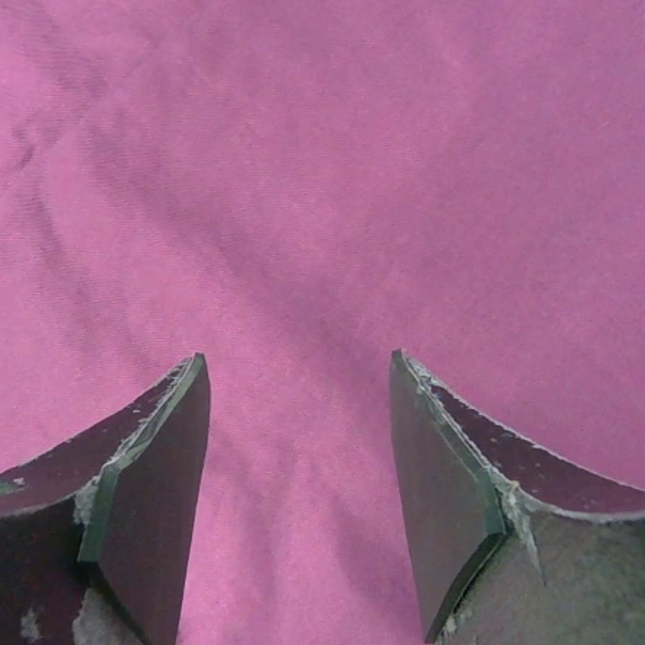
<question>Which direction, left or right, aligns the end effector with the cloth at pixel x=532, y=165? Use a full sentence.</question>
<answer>The side of the gripper that the cloth is on is the right.</answer>
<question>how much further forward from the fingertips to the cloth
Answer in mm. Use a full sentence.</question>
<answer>The approach-axis offset between the TCP and the cloth is 115 mm.</answer>
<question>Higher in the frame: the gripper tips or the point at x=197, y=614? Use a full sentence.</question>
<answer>The gripper tips are higher in the frame.</answer>
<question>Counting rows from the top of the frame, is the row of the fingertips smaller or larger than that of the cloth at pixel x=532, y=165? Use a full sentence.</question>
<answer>The row number is larger for the fingertips.</answer>
